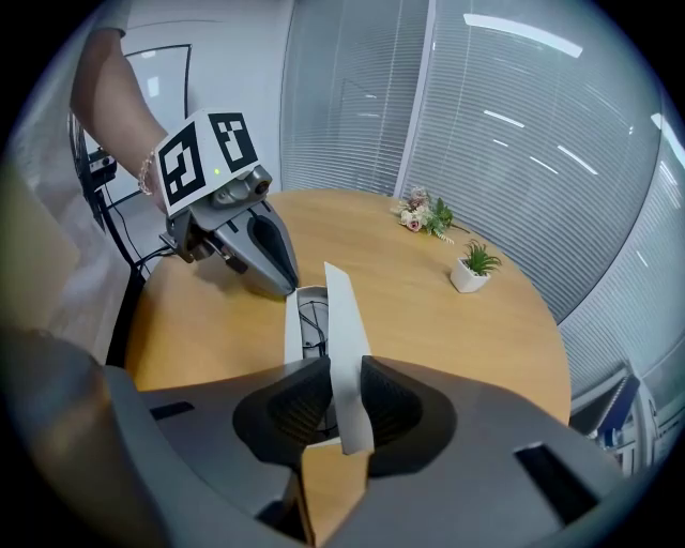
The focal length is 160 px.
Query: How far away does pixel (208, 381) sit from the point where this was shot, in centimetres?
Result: 11.4 centimetres
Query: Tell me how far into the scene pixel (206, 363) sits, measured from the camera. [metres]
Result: 0.126 metres
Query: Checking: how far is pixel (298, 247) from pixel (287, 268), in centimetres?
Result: 11.9 centimetres
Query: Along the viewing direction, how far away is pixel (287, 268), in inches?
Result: 7.6 inches
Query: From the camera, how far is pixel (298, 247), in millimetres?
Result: 302 millimetres
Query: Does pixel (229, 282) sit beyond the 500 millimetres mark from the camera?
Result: no
